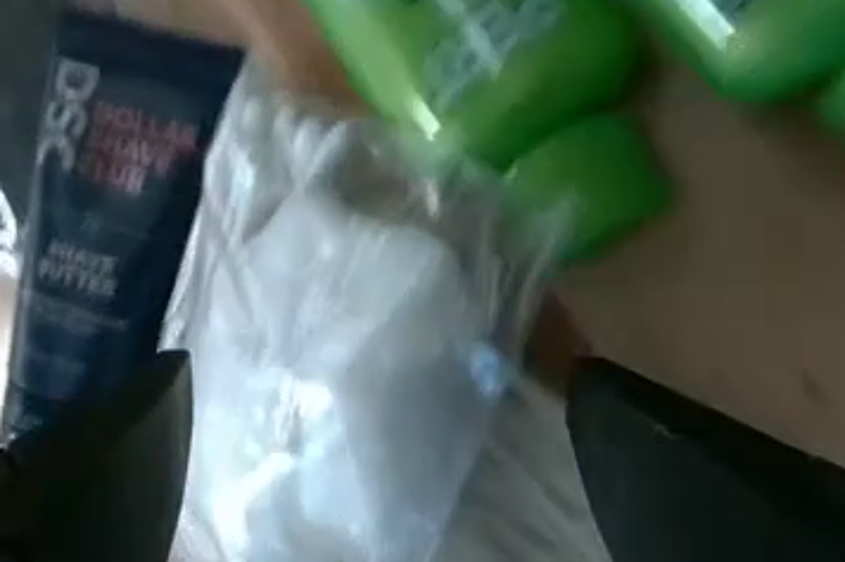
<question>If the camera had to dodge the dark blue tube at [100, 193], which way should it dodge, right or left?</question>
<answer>right</answer>
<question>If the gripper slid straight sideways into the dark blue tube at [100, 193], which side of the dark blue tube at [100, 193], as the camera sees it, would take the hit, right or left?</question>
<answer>right</answer>
